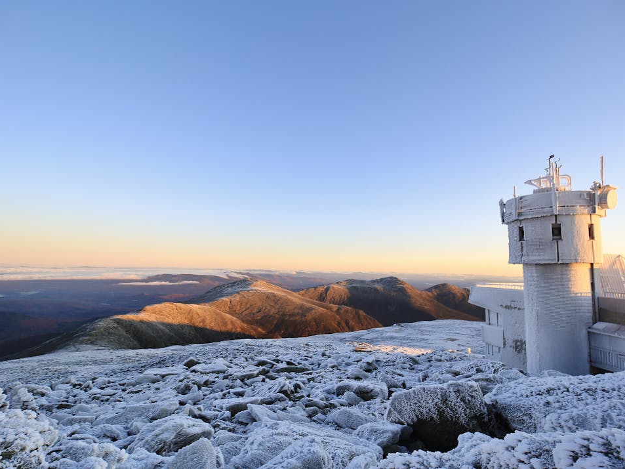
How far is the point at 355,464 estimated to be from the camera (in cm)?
366

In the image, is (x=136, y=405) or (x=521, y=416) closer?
(x=521, y=416)

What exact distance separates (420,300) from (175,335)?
61.5 meters

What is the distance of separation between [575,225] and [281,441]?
1529cm

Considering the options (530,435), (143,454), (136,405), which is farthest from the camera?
(136,405)

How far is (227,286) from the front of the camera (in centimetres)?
6300

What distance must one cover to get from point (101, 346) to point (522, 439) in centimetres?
2754

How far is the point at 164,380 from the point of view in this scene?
30.4ft

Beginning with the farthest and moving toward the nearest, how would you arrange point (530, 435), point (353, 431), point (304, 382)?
point (304, 382)
point (353, 431)
point (530, 435)

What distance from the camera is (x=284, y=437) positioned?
4627 millimetres

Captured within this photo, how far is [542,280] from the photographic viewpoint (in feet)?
47.1

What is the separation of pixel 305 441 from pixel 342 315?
5356 cm

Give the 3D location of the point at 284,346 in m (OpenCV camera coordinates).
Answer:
(-1.67, 6.71, 18.64)

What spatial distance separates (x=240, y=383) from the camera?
8.48 meters

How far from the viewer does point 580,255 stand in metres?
13.8

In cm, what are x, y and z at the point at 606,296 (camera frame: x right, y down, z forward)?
(1273, 273, 1413)

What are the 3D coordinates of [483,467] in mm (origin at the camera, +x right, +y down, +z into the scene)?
(1650, 2274, 3115)

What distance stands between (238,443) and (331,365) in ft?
22.0

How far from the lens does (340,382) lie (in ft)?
26.0

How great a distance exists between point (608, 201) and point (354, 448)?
52.2 ft

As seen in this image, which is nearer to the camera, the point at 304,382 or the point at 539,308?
the point at 304,382

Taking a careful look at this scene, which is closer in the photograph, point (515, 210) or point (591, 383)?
point (591, 383)

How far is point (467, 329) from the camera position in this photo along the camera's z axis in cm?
3668
